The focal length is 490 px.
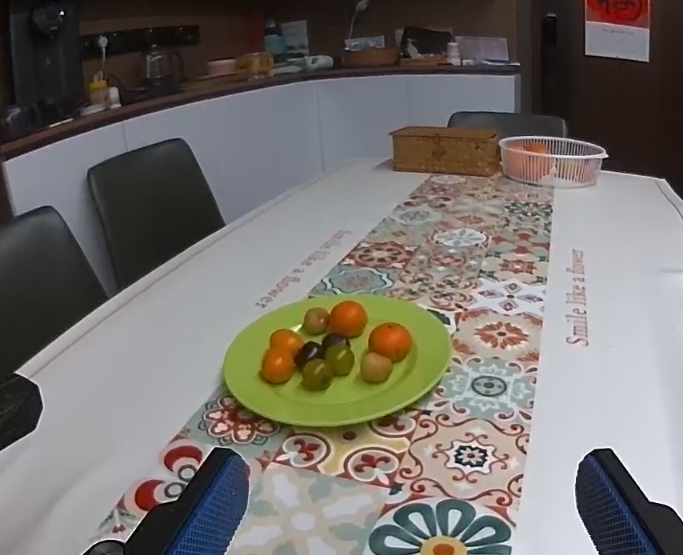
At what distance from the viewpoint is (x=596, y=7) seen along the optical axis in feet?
6.271

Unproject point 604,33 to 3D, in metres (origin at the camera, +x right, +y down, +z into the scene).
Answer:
(1.225, -1.228, 1.950)

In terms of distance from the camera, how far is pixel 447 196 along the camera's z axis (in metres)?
0.977

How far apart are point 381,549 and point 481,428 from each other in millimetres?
139

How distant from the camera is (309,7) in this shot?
90.13 inches

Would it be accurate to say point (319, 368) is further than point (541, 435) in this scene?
Yes

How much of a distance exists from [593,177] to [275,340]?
2.850 feet

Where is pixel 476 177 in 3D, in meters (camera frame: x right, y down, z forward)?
(0.309, -0.236, 1.106)

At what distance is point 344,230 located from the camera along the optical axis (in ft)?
2.741

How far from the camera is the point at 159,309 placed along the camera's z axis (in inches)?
25.04

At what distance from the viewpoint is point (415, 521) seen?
0.299 meters

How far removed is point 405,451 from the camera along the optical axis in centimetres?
36.3

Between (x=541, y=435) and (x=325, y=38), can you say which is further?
(x=325, y=38)

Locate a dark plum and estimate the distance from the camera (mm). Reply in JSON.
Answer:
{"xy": [312, 352], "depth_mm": 458}

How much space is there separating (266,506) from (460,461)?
14.9 centimetres

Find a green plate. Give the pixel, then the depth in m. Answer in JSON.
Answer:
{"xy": [397, 396], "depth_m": 0.399}

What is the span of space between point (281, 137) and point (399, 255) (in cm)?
137.6

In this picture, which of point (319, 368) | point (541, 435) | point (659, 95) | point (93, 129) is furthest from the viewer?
point (659, 95)

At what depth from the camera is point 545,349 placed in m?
0.464
